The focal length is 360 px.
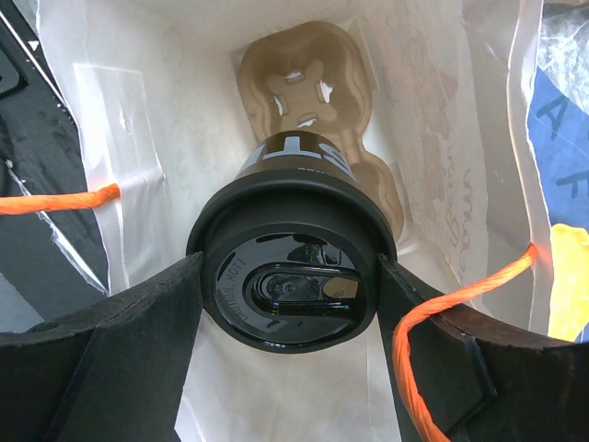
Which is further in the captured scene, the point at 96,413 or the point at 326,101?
the point at 326,101

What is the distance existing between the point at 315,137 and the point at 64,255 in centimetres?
25.8

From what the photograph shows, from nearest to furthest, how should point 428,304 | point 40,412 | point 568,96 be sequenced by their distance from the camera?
point 40,412
point 428,304
point 568,96

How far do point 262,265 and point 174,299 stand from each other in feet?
0.11

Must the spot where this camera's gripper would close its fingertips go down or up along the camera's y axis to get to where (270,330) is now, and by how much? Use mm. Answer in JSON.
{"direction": "down", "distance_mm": 28}

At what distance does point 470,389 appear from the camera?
6.5cm

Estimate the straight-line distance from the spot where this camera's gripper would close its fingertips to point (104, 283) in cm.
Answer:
25.4

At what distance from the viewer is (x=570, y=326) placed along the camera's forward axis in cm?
52.9

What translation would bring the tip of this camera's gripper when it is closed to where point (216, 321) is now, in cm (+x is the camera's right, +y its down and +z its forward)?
(-3.0, 2.4, 0.2)

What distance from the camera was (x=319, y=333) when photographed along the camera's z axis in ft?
0.50

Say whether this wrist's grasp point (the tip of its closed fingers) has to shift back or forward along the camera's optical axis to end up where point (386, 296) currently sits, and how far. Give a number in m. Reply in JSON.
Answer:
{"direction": "back", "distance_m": 0.021}

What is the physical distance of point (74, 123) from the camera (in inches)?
12.00

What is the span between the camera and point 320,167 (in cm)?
14.8

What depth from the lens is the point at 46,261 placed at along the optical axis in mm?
311

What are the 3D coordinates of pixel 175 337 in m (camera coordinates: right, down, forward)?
(-0.040, 0.038, 0.115)

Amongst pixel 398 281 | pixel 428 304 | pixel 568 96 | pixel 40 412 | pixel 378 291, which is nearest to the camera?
pixel 40 412

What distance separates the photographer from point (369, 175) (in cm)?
34.4

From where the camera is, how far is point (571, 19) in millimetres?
459

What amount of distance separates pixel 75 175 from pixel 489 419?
34.4 centimetres

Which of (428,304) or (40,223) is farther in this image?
(40,223)

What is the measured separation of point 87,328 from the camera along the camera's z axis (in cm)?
7.4

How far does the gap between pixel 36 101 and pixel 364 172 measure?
0.941 feet

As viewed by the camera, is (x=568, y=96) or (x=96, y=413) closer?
(x=96, y=413)

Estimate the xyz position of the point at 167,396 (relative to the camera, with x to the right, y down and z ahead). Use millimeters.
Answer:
(-41, 54, 109)

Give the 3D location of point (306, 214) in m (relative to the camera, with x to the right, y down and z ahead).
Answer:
(0.002, -0.002, 0.125)

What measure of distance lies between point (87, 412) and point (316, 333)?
9.6 cm
